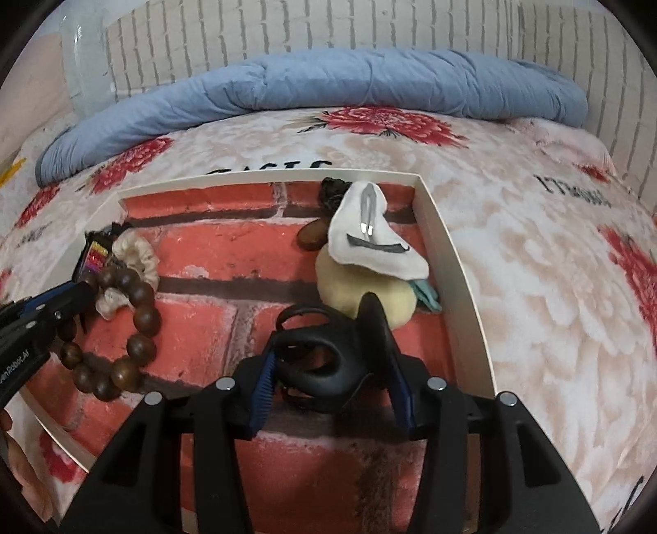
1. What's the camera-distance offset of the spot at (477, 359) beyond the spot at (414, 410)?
0.030 m
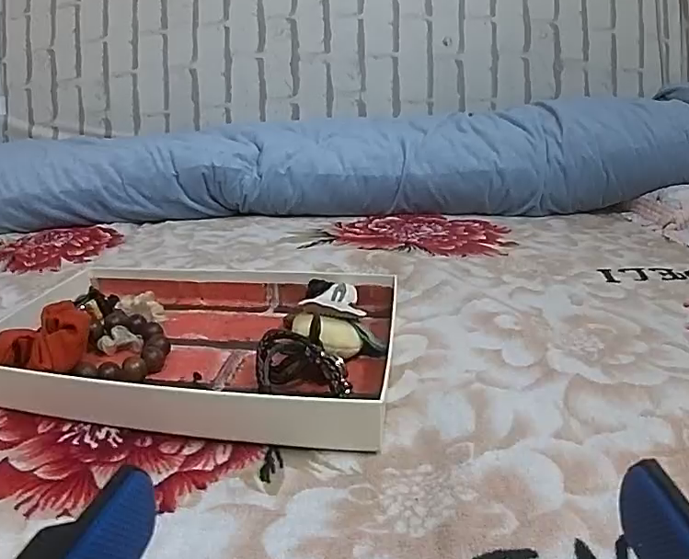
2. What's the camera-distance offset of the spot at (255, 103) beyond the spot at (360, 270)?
0.681 m
